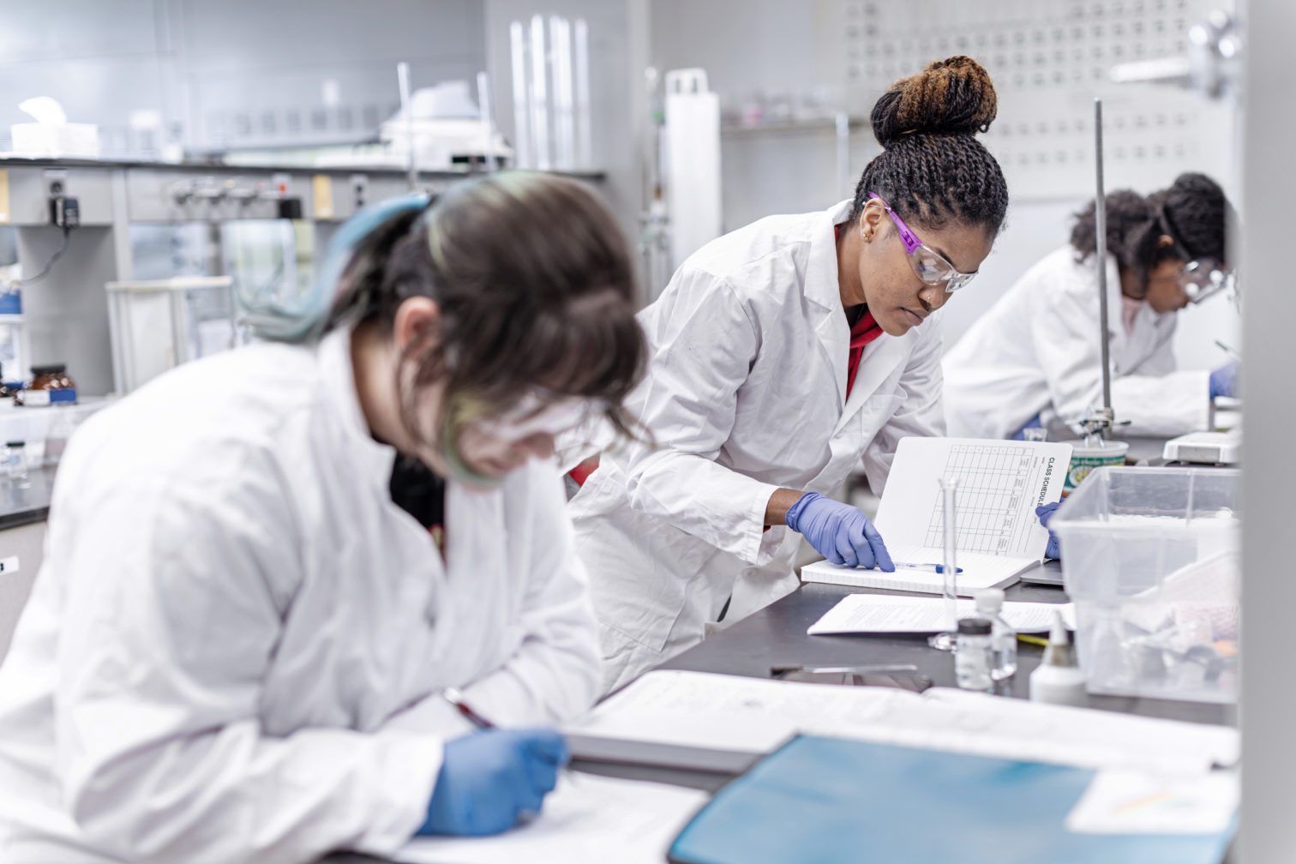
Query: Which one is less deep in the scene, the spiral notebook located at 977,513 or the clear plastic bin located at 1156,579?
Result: the clear plastic bin
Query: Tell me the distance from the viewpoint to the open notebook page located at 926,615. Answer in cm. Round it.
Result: 221 cm
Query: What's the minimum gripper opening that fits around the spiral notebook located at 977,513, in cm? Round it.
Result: 20 cm
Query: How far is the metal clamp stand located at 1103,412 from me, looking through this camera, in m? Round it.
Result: 2.81 m
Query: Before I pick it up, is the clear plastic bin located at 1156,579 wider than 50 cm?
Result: no
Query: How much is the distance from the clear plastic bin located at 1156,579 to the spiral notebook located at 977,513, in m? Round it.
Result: 0.54 m
